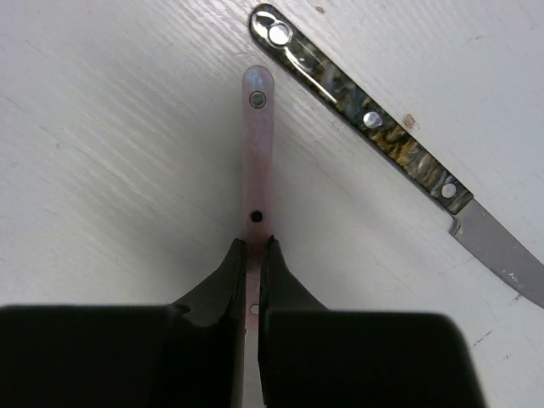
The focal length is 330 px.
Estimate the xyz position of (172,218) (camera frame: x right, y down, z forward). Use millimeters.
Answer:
(-42, 4, 141)

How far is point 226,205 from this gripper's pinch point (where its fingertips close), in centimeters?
2.4

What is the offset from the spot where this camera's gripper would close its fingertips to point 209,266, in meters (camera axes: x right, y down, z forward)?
(-0.022, 0.009, 0.001)

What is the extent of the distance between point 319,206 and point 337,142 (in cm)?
2.8

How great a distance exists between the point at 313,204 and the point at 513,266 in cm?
10.5

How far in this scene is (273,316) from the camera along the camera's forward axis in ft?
0.112

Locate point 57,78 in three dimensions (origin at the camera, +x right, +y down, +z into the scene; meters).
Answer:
(-0.078, -0.047, 0.119)

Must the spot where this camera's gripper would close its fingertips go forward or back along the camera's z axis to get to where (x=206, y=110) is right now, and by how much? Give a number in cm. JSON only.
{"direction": "back", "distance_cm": 2.3}

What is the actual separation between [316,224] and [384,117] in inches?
2.04

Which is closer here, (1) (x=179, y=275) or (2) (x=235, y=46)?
(2) (x=235, y=46)

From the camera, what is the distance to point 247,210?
5.27 inches

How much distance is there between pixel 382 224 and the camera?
5.86 inches

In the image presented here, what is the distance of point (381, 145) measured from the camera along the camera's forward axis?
0.131 meters

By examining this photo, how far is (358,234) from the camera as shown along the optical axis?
149 millimetres

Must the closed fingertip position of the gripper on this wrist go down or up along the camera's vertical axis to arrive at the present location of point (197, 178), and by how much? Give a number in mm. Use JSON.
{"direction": "up", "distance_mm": 29}

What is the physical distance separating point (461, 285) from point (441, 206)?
4.5 cm

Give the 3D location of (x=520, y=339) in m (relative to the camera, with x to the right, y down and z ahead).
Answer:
(0.135, 0.071, 0.179)

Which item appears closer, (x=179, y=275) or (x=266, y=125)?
(x=266, y=125)

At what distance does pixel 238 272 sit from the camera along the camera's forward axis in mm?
104

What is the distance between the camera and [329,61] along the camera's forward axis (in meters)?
0.117

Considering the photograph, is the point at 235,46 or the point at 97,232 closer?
the point at 235,46

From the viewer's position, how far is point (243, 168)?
129mm

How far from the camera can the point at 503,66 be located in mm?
128

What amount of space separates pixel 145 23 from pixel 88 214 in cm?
7.8

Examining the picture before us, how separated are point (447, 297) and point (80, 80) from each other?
188 millimetres
